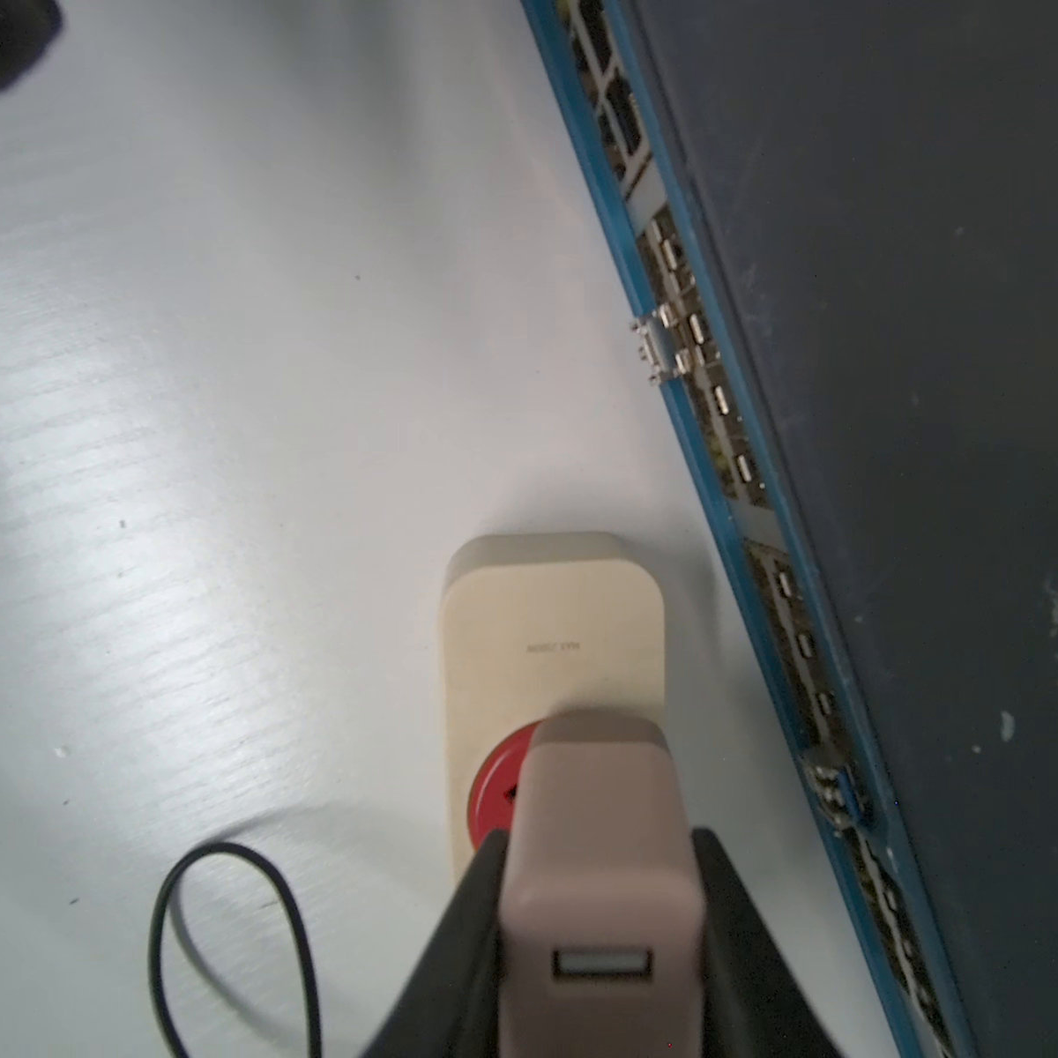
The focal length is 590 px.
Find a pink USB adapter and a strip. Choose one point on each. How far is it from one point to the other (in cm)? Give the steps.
Pink USB adapter: at (605, 823), depth ≈ 8.1 cm
Strip: at (547, 621), depth ≈ 11.5 cm
Gap across the image ≈ 2.3 cm
Depth gap = 11.5 - 8.1 = 3.4 cm
Straight-line distance = sqrt(gap across the image^2 + depth gap^2) = sqrt(2.3^2 + 3.4^2) = 4.1 cm
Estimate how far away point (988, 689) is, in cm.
11.9
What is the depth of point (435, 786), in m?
0.144
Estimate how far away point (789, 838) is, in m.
0.165
